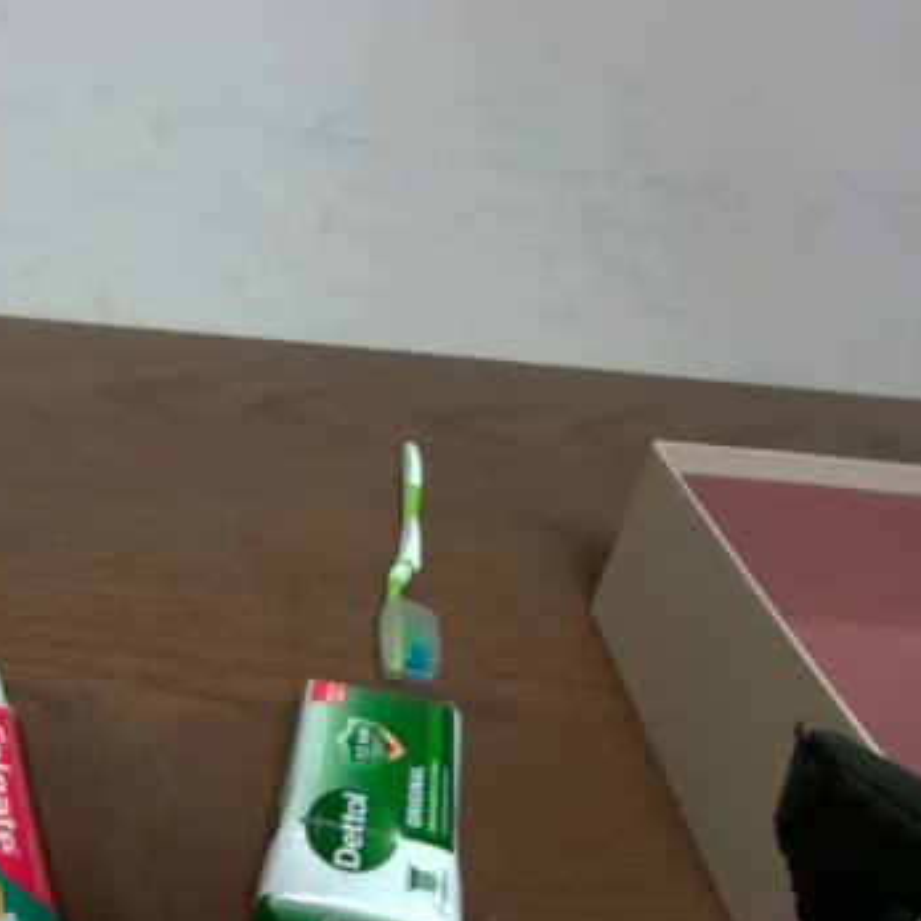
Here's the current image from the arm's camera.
**Question:** After a left-right flip of the image, is the soap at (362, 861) to the left or right of the toothpaste tube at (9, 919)?
**Answer:** Left

**Question:** Would pushing the toothpaste tube toward the gripper mean moving it rightward in the camera's view?
**Answer:** Yes

